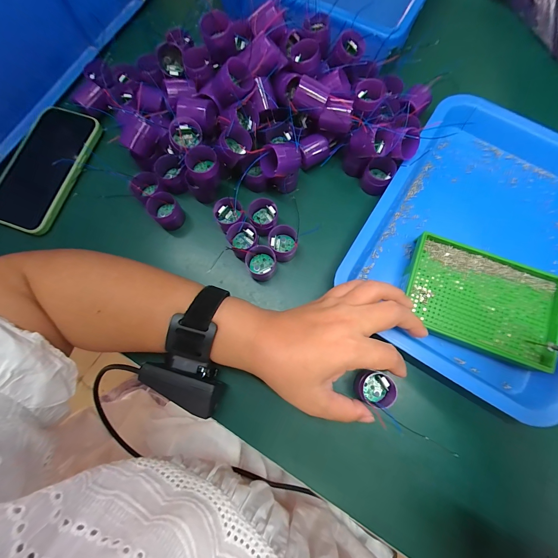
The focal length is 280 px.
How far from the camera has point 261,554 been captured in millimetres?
192

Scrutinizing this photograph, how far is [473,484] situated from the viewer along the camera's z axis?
243 millimetres

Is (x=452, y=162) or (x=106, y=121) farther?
(x=106, y=121)

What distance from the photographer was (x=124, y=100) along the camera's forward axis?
32.6cm

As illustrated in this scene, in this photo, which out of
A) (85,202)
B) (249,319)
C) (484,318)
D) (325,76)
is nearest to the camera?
(249,319)

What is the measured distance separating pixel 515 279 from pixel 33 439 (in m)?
0.411

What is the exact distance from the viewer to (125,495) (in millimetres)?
182

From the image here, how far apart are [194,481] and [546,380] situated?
12.07 inches

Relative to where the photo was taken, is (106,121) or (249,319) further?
(106,121)

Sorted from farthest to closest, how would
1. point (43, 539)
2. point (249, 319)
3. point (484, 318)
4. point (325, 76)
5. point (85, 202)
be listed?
point (85, 202), point (325, 76), point (484, 318), point (249, 319), point (43, 539)

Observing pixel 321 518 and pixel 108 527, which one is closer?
pixel 108 527

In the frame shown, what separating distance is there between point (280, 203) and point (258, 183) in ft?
0.111

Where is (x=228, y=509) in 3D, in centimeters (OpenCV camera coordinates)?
(-3.6, 16.6, 20.3)

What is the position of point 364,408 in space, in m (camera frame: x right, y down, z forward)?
(0.069, 0.105, 0.230)

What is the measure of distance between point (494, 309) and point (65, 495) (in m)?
0.351

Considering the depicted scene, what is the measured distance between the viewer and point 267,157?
274 mm

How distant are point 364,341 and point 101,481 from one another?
197 millimetres

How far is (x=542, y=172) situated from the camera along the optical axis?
1.034 feet

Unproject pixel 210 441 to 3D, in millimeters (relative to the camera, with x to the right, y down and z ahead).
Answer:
(-81, 190, 330)

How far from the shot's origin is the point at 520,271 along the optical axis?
0.271 m

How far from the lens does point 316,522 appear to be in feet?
0.893

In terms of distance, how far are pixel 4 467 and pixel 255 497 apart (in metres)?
0.173

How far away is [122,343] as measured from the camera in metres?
0.231
